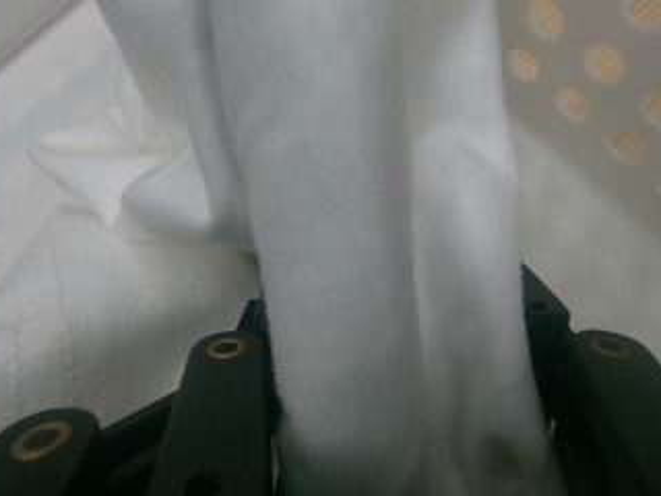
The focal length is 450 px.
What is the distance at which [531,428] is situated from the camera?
7.1 cm

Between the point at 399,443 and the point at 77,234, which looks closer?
the point at 399,443

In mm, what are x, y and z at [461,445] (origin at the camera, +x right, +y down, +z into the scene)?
(23, 34, 76)

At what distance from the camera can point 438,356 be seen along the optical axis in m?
0.08

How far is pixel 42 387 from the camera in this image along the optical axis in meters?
0.10

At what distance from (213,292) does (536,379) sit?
81 mm

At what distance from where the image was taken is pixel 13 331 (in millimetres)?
114

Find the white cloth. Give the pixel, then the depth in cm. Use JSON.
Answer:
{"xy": [383, 257], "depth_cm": 6.7}

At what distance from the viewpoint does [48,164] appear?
0.13 meters

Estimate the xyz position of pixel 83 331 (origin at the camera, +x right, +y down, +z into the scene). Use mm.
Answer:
(-60, 20, 110)

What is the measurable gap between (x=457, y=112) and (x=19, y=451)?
85mm

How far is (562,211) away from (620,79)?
4.0cm

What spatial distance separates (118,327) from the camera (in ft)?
0.37

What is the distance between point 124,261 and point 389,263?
0.08 m

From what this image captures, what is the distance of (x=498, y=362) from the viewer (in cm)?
7.4

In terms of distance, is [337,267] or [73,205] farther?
[73,205]

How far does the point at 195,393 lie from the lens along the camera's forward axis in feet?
0.21

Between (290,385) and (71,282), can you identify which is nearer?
(290,385)
